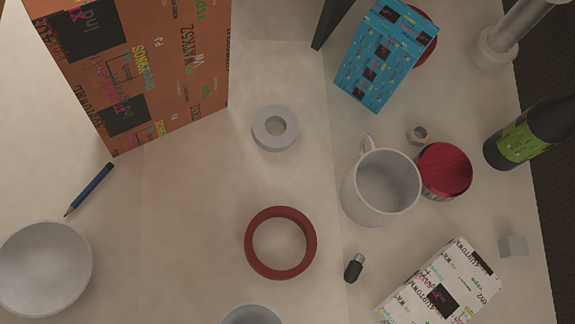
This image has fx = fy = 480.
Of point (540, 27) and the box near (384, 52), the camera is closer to the box near (384, 52).
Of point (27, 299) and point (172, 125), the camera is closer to point (27, 299).
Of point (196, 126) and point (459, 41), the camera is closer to point (196, 126).
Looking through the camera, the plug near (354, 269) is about 0.64 m away.
